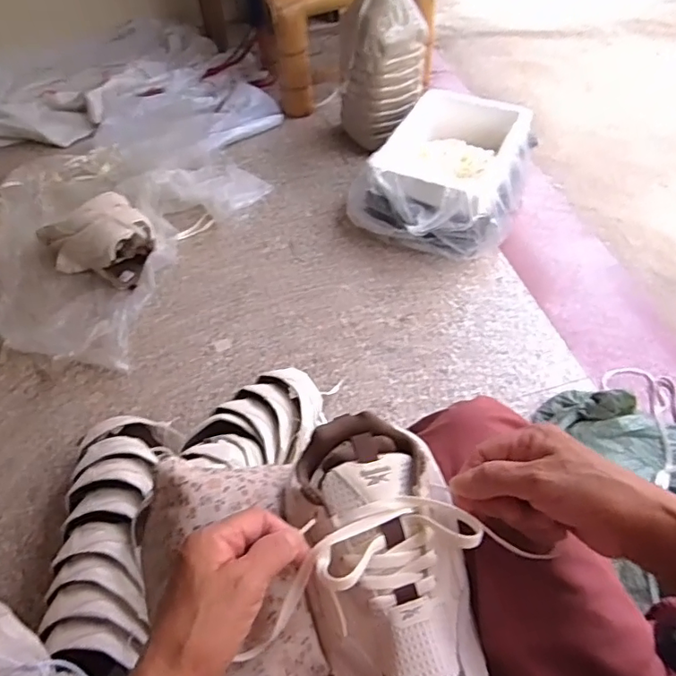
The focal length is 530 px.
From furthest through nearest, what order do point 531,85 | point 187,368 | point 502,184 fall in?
point 531,85, point 502,184, point 187,368

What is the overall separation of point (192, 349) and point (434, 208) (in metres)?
0.56

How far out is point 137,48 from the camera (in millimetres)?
1798

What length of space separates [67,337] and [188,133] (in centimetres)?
66.2

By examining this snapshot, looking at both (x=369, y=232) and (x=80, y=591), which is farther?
(x=369, y=232)

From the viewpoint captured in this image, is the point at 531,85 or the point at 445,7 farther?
the point at 445,7

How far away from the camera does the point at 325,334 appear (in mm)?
1044

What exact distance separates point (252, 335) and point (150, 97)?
0.91 m

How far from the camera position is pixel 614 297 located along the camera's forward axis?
1.07m

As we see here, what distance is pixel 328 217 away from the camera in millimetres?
1253

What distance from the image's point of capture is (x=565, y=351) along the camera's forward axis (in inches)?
39.26

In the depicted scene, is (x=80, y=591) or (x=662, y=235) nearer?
(x=80, y=591)

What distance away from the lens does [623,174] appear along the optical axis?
144.5cm

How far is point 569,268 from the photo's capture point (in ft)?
3.69

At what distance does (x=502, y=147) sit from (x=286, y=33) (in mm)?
645

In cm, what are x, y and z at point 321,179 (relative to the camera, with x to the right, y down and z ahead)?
(-4.1, -40.3, 135.6)

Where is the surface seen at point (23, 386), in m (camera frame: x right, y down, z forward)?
(-0.589, 0.091, 0.992)

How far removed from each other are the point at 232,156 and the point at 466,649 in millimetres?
1300

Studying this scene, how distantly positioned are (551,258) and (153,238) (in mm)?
859

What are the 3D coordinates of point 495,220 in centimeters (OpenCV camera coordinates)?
(30.9, -23.0, 105.0)

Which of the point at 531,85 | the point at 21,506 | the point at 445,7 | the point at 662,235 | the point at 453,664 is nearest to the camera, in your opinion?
the point at 453,664

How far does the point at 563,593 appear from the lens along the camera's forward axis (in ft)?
1.19

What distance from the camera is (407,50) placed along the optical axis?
1.22 m
